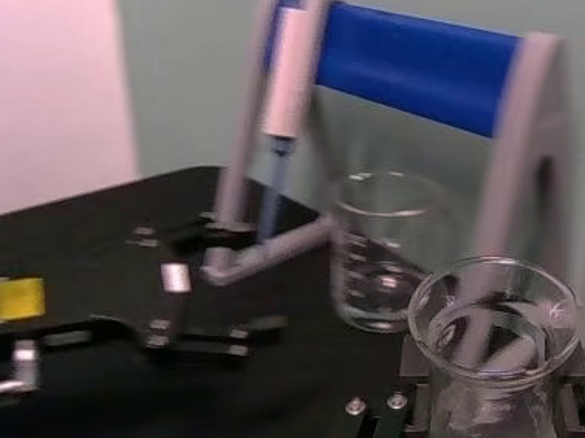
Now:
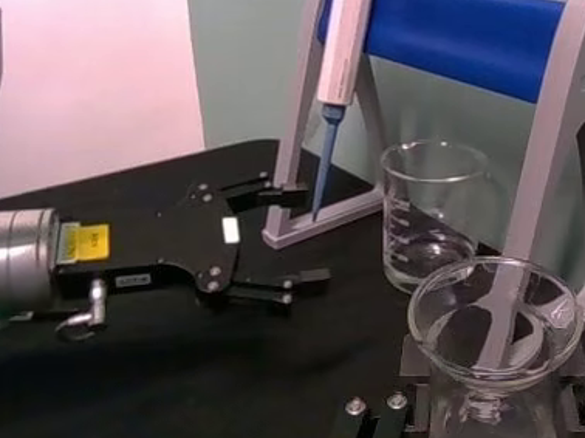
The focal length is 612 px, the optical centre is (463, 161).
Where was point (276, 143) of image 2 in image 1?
[215, 170]
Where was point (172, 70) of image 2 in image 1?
[101, 93]
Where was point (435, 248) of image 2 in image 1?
[390, 281]
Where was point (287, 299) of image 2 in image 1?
[240, 351]
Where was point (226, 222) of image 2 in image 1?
[171, 269]
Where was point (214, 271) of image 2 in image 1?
[160, 324]
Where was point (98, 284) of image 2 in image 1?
[28, 345]
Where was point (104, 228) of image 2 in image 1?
[36, 282]
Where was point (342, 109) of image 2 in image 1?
[292, 141]
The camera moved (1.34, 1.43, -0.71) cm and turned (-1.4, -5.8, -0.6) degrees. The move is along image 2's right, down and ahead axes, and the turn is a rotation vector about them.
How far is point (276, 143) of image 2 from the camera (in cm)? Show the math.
Same point in image 1: (215, 170)
Lens distortion: small
With the camera's turn undone = (215, 170) rotated by (1.4, 5.8, 0.6) degrees = (285, 153)
Shift in y = 153 - 143 = 10 px
Pixels from centre = 153 - 161 = -8 px
Depth = (focal length * move down - pixels from centre * move ahead) / shift = (612 * 1.43 - (-8) * (-0.71)) / 10 = (875.16 - 5.68) / 10 = 869.48 / 10 = 86.9 cm
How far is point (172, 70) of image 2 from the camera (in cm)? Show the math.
Same point in image 1: (101, 93)
Lens distortion: small
With the camera's turn undone = (101, 93) rotated by (1.4, 5.8, 0.6) degrees = (180, 78)
Shift in x = 180 - 172 = 8 px, too small to triangulate
Depth ≈ 96.8 cm
